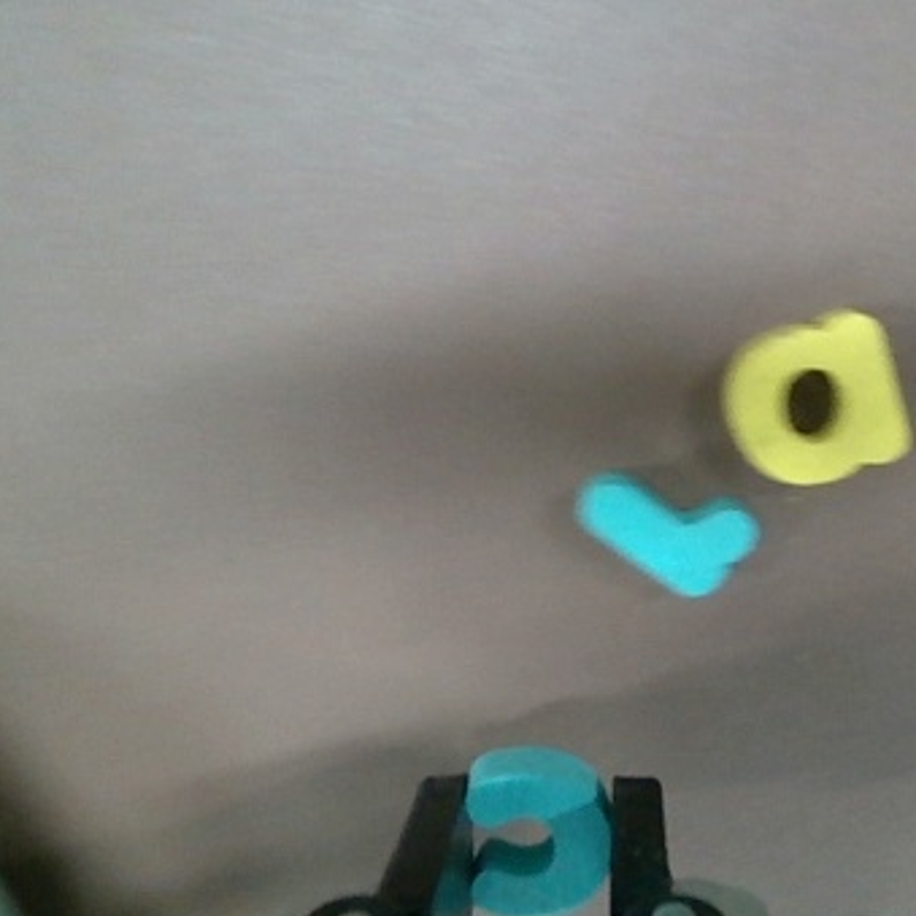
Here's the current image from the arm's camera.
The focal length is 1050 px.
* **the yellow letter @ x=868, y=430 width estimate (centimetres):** 3
